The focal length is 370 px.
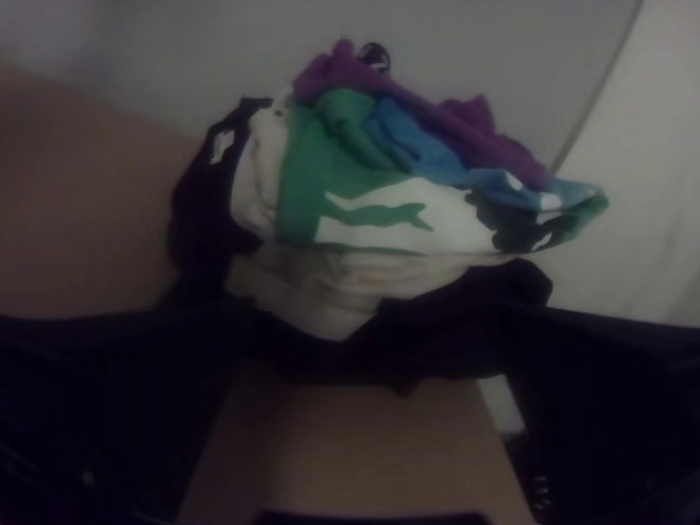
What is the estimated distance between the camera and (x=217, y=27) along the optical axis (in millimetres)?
520

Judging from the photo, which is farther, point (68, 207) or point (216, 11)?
point (216, 11)

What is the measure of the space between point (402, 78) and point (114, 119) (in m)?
0.50

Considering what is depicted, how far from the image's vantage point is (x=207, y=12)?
502 millimetres

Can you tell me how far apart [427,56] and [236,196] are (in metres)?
0.52

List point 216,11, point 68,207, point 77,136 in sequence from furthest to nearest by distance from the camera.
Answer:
point 216,11 → point 77,136 → point 68,207

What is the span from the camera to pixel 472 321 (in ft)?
0.81

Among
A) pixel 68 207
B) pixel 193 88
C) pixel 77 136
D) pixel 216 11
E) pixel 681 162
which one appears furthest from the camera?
pixel 681 162

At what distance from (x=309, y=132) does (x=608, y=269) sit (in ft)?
3.45

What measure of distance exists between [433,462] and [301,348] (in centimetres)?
13.7

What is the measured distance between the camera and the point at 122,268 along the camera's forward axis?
0.25m

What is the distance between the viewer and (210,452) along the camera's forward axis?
0.581 feet

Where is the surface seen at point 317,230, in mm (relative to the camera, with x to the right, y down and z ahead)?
(-17, -17, 191)

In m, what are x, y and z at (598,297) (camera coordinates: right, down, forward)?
(0.772, 0.134, 0.953)

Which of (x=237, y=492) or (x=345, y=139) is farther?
(x=345, y=139)

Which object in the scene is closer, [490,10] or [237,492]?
[237,492]

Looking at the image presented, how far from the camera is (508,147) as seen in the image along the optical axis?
242 mm

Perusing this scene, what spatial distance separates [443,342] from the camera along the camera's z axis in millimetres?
244

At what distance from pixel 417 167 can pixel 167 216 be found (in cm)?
26.1

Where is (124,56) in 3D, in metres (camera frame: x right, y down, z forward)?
(-0.448, -0.375, 0.522)

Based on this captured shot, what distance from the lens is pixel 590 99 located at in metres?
0.62

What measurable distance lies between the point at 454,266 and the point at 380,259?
56mm

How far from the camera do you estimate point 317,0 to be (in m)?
0.51
